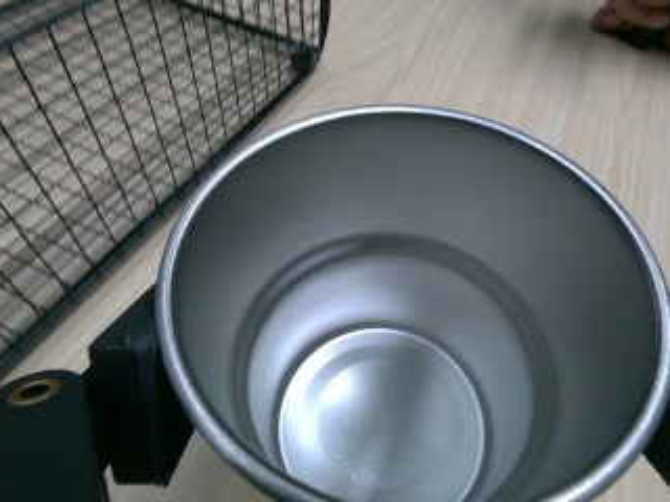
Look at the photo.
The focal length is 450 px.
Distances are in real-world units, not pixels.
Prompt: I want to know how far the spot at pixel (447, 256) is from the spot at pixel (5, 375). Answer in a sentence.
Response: The spot at pixel (5, 375) lies at a distance from the spot at pixel (447, 256) of about 17.0 cm.

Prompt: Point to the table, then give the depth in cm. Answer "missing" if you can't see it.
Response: (543, 95), 31.5 cm

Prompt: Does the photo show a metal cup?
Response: yep

